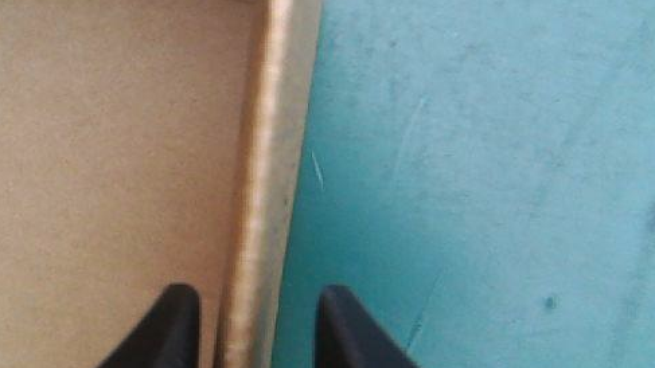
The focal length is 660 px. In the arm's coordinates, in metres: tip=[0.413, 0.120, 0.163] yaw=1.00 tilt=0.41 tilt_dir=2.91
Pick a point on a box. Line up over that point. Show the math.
Box: pixel (66, 65)
Spot straight below the gripper: (255, 332)
Error right in the image: about -0.068 m
Error up in the image: about 0.061 m
Image right, in the arm's axes = (cos(yaw), sin(yaw)) = (cos(1.00), sin(1.00)) = (0.540, 0.841)
Image up, in the arm's axes = (-sin(yaw), cos(yaw)) = (-0.841, 0.540)
Move = error right * image right + error up * image up = -0.068 * (0.540, 0.841) + 0.061 * (-0.841, 0.540) = (-0.088, -0.024) m
New position = tip + move = (0.413, 0.120) + (-0.088, -0.024) = (0.325, 0.096) m
Distance to move = sqrt((-0.088)^2 + (-0.024)^2) = 0.091 m
Lined up already (within 0.02 m)? 0.091 >= 0.02, so no
